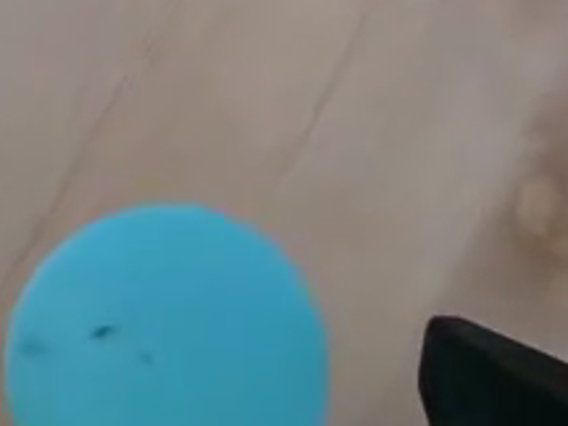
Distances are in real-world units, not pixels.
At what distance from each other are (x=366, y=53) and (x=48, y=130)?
83 millimetres

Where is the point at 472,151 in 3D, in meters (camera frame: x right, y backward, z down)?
(0.045, -0.228, -0.015)

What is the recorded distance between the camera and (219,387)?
4.04 inches

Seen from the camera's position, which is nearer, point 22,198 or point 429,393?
point 429,393

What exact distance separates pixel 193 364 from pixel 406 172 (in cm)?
13.2

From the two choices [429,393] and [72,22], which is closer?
[429,393]

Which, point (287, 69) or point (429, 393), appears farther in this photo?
point (287, 69)

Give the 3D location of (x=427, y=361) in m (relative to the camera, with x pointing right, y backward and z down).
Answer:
(0.017, -0.114, 0.019)

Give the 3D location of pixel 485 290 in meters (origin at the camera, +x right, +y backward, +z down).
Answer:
(0.047, -0.225, 0.019)

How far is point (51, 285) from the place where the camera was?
0.325 feet

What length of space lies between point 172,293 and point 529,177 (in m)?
0.147

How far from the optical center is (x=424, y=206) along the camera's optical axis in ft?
0.736

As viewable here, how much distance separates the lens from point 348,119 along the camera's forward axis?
223 millimetres

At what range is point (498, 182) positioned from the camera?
0.228m

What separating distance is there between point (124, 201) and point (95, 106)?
2.5 centimetres

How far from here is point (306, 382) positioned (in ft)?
0.346

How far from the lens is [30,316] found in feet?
0.322

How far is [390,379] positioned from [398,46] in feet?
0.273

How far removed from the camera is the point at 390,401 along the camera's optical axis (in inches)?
8.61

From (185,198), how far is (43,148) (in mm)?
38

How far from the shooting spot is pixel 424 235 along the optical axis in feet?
0.734
